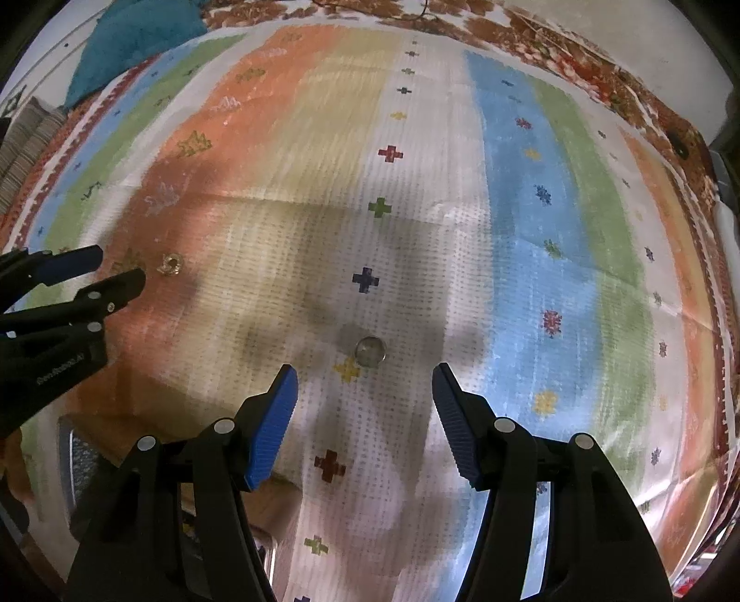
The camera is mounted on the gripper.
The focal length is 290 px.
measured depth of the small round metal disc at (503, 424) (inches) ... 2.8
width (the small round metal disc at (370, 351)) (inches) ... 0.7
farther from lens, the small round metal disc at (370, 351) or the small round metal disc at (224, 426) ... small round metal disc at (370, 351)
